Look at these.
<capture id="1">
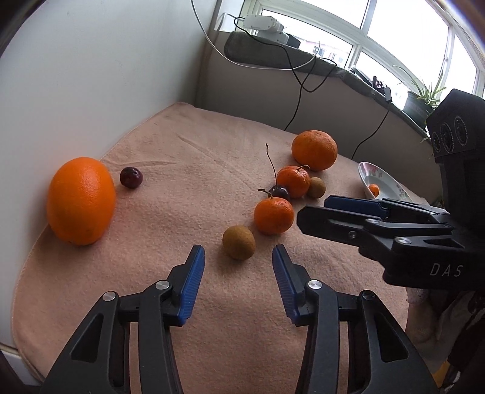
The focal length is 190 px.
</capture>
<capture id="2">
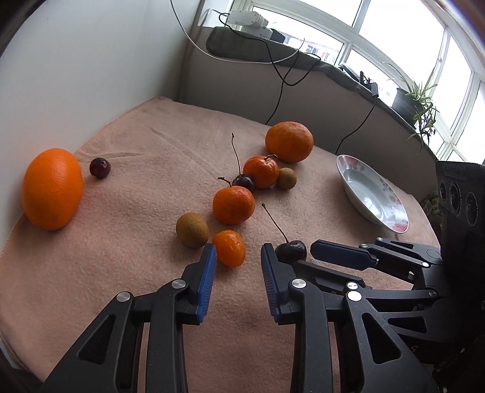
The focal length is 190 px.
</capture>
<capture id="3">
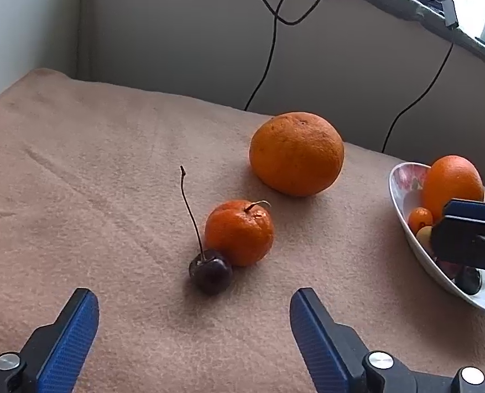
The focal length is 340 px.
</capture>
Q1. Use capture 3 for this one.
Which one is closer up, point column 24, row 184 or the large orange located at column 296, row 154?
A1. Point column 24, row 184 is closer.

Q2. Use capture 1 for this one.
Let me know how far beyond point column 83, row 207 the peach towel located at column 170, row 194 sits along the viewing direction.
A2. 8.0 centimeters.

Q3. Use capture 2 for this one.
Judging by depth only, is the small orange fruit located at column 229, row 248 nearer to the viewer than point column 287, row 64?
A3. Yes

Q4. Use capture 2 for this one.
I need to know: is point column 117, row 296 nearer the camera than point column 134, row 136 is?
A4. Yes

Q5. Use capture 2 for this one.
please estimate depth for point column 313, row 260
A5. The camera is 16.0 centimeters from point column 313, row 260.

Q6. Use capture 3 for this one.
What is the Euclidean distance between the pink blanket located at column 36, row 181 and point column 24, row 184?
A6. 0.9 centimeters or so.

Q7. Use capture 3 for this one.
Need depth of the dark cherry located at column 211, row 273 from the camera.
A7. It's about 17.2 centimeters away.

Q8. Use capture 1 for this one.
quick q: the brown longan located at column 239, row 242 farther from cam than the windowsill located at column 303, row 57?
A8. No

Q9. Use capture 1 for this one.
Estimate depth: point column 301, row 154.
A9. Looks like 25.6 centimeters.

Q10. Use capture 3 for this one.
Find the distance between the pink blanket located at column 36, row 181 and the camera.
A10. The depth is 19.7 centimeters.

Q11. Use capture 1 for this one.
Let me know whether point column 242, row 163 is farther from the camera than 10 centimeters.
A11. Yes

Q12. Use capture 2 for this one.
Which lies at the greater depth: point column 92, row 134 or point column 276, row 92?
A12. Point column 276, row 92 is further away.

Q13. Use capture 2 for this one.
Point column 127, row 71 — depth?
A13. 19.4 centimeters, roughly.

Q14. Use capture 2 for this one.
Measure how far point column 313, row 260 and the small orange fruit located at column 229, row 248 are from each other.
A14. Straight line: 8.6 centimeters.

